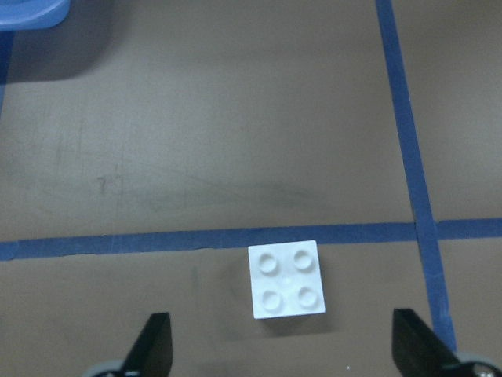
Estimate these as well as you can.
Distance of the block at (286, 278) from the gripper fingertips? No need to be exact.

2 centimeters

